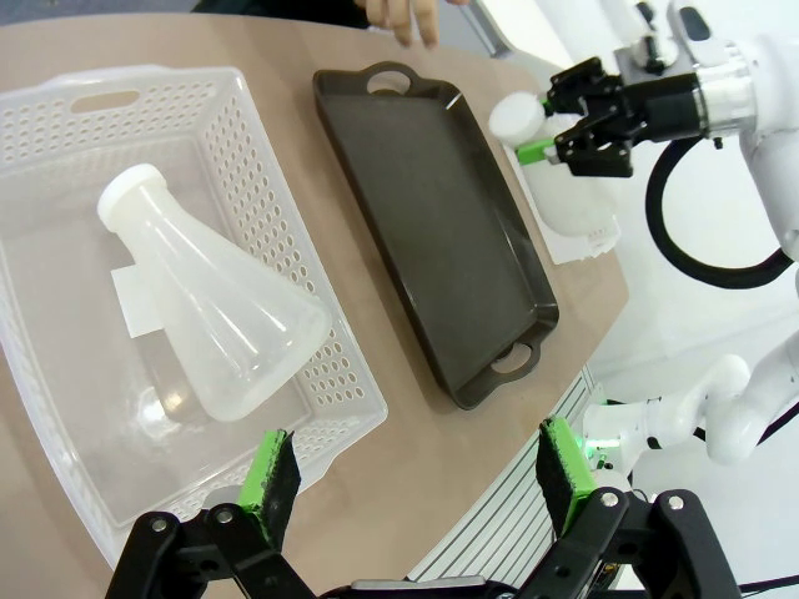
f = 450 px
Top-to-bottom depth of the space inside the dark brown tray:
2.4 cm
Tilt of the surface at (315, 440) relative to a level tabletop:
86°
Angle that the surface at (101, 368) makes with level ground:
0°
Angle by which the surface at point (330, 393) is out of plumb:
7°
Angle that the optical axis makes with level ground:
44°
